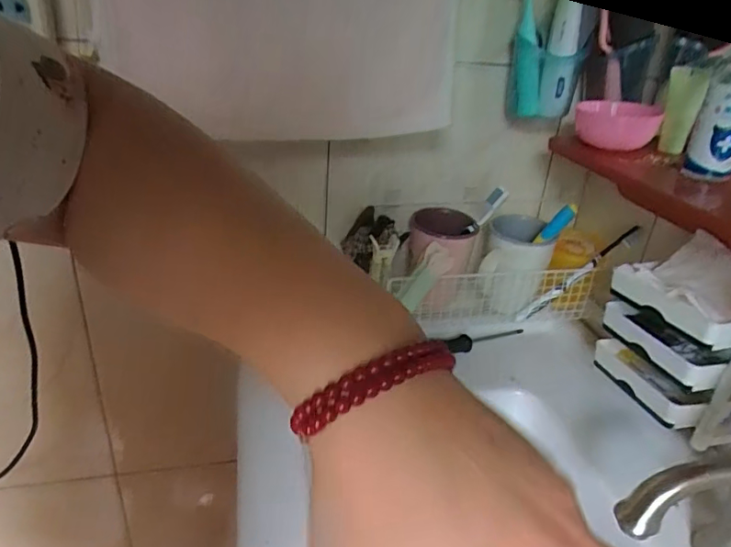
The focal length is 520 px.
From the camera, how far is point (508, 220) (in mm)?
617

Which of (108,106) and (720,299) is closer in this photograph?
(108,106)

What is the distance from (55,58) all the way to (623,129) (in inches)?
18.66

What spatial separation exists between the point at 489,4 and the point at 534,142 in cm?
15.8

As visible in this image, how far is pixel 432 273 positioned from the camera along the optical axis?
55.4 centimetres

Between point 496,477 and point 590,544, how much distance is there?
0.032 m

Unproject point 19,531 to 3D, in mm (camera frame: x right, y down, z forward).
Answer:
(-520, 389, 784)

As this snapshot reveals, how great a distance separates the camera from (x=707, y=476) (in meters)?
0.367

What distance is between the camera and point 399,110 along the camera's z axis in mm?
474

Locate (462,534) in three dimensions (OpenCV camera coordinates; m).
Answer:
(0.026, 0.071, 0.141)

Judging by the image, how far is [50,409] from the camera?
0.720 meters

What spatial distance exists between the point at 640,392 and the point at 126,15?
0.628 meters

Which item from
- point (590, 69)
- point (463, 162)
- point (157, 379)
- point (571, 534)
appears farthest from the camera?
point (157, 379)

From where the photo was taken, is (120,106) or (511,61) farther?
(511,61)

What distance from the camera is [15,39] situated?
20.2 cm

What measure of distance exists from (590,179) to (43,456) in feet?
2.733

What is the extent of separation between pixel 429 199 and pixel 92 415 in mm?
553

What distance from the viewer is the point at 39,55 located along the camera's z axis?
0.681 ft

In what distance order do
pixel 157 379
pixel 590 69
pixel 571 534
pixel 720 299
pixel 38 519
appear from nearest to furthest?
pixel 571 534, pixel 720 299, pixel 590 69, pixel 157 379, pixel 38 519

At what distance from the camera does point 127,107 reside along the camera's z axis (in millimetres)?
236

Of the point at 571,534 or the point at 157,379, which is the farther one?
the point at 157,379

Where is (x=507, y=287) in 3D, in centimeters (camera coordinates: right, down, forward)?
(16.4, 1.6, 60.4)

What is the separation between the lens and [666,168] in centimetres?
48.2
